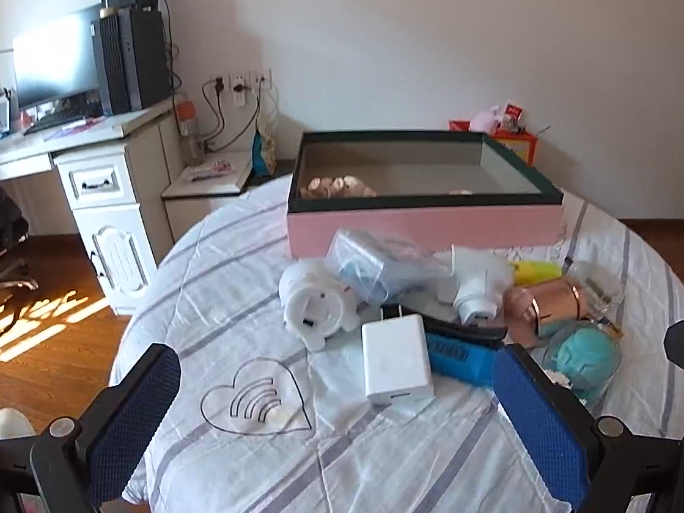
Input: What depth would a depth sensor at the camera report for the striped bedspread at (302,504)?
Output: 6.0 inches.
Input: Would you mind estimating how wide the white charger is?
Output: 1.5 inches.
